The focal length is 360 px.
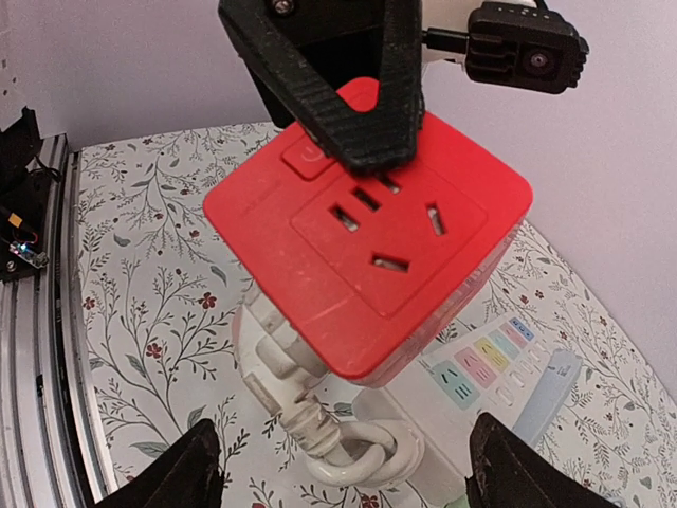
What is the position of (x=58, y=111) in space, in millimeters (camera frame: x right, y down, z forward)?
(-475, -237, 448)

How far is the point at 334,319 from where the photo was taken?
6.9cm

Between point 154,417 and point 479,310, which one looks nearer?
point 154,417

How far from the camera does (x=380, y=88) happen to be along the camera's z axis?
78 millimetres

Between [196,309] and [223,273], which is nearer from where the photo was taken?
[196,309]

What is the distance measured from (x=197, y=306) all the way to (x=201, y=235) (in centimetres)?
10.1

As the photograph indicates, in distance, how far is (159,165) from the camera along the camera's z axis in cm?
47.4

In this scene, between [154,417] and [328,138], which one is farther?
[154,417]

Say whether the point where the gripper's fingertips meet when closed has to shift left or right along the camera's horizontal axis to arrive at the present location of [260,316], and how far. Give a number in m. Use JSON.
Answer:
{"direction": "left", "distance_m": 0.022}

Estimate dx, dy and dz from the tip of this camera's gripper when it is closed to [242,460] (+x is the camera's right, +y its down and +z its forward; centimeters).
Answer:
(-8.0, 11.7, 16.0)

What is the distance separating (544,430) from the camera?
0.962ft

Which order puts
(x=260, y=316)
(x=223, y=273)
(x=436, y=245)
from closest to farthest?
(x=436, y=245), (x=260, y=316), (x=223, y=273)

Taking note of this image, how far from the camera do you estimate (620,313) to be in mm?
487

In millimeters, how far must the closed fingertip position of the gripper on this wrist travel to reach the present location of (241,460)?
214

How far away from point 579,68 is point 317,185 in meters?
0.133

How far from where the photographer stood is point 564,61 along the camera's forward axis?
4.74 inches

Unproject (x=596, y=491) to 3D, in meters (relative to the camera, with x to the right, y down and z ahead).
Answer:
(0.296, 0.276, 0.278)

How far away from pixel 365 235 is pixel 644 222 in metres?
0.597

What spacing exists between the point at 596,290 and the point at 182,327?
0.637 metres

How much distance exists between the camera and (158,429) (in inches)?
9.82

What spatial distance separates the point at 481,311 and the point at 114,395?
0.419 m

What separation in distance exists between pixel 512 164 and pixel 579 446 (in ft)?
1.664

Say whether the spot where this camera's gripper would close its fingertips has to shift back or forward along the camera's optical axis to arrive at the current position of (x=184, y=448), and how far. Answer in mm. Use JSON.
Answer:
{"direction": "back", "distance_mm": 19}

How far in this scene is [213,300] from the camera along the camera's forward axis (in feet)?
1.155

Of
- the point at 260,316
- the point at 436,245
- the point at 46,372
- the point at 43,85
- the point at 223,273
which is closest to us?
the point at 436,245

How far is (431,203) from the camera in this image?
7.4cm

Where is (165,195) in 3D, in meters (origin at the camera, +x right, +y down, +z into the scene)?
(-0.231, -0.075, 0.437)
